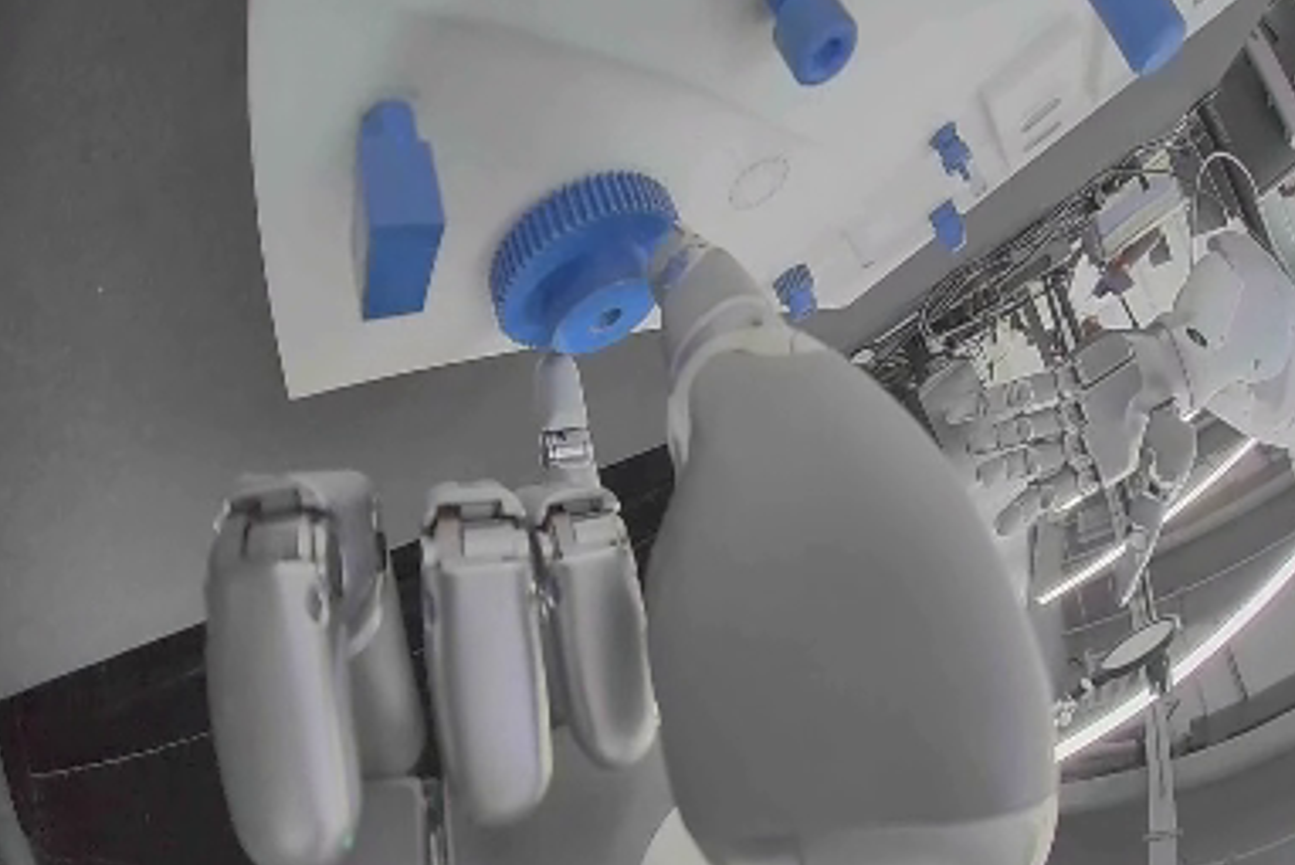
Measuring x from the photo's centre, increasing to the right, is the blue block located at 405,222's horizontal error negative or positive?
negative
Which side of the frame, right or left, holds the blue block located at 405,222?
left
